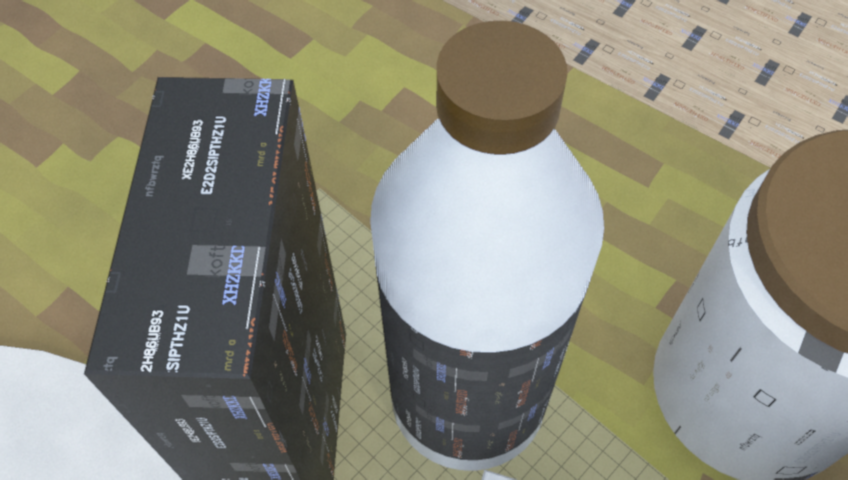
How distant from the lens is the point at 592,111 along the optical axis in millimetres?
458

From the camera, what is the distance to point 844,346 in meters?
0.251

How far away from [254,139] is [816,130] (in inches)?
60.34

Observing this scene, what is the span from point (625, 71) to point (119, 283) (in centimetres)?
152.7

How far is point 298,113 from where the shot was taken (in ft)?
0.825

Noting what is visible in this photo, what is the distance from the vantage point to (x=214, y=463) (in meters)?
0.258

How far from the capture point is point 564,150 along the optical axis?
22.7cm

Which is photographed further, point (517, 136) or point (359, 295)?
point (359, 295)

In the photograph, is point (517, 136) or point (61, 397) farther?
point (61, 397)

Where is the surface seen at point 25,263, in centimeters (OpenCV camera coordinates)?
(-19.2, 1.1, 41.4)

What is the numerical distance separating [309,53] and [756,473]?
0.311 metres

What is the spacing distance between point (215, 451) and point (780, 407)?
185 millimetres

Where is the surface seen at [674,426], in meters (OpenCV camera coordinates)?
(0.105, 0.078, 0.359)

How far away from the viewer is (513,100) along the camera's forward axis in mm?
192

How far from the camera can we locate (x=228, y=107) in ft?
0.775

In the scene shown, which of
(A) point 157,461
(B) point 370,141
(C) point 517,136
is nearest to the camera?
(C) point 517,136

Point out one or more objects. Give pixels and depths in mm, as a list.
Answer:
- box (224, 290): 207 mm

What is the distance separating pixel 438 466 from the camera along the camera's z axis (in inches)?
14.20
